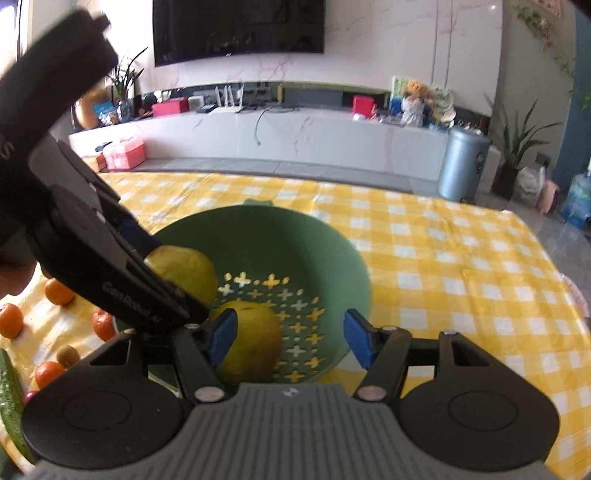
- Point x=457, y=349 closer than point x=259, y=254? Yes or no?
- Yes
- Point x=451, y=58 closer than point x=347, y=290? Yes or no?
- No
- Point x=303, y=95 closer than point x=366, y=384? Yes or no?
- No
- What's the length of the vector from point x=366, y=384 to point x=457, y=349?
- About 40 mm
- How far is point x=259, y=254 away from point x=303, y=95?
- About 1734 mm
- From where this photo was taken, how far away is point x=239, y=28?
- About 1320 mm
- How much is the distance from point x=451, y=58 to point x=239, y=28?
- About 1373 mm
